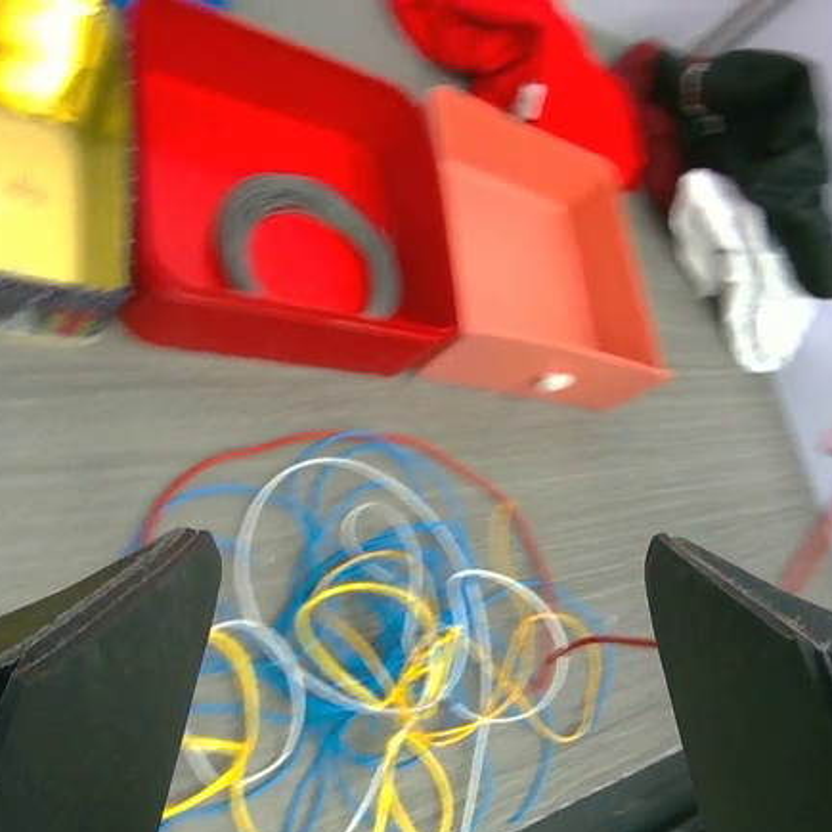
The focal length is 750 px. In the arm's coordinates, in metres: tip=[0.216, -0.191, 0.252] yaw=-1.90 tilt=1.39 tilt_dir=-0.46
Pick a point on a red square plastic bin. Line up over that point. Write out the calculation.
Red square plastic bin: at (236, 104)
Spot straight below the gripper: (116, 711)
Offset right in the image: about -0.001 m
Offset up in the image: about 0.364 m
Image right, in the arm's axes = (cos(yaw), sin(yaw)) = (cos(-1.90), sin(-1.90)) = (-0.323, -0.946)
Image up, in the arm's axes = (-sin(yaw), cos(yaw)) = (0.946, -0.323)
Move = offset right * image right + offset up * image up = -0.001 * (-0.323, -0.946) + 0.364 * (0.946, -0.323) = (0.345, -0.117) m
Goal = tip + move = (0.216, -0.191) + (0.345, -0.117) = (0.561, -0.308) m
Length of the move = sqrt(0.345^2 + (-0.117)^2) = 0.364 m
Lined up before moving (within 0.02 m)? 0.364 >= 0.02, so no
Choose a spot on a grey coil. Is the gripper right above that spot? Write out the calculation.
Grey coil: at (264, 196)
Spot straight below the gripper: (116, 711)
Offset right in the image: about 0.026 m
Offset up in the image: about 0.298 m
Image right, in the arm's axes = (cos(yaw), sin(yaw)) = (cos(-1.90), sin(-1.90)) = (-0.323, -0.946)
Image up, in the arm's axes = (-sin(yaw), cos(yaw)) = (0.946, -0.323)
Move = offset right * image right + offset up * image up = 0.026 * (-0.323, -0.946) + 0.298 * (0.946, -0.323) = (0.274, -0.121) m
Goal = tip + move = (0.216, -0.191) + (0.274, -0.121) = (0.490, -0.312) m
Length of the move = sqrt(0.274^2 + (-0.121)^2) = 0.300 m
Lined up (within 0.02 m)? 0.300 >= 0.02, so no
